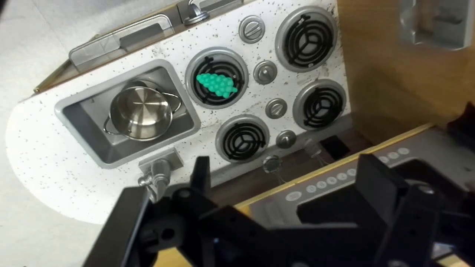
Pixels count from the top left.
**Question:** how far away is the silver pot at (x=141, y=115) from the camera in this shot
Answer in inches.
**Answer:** 24.6 inches.

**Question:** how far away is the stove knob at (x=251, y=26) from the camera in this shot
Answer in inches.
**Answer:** 20.7 inches.

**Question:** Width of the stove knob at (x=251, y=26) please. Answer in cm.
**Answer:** 5.2 centimeters.

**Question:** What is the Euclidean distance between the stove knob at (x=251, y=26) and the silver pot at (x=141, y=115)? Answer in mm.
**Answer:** 314 millimeters.

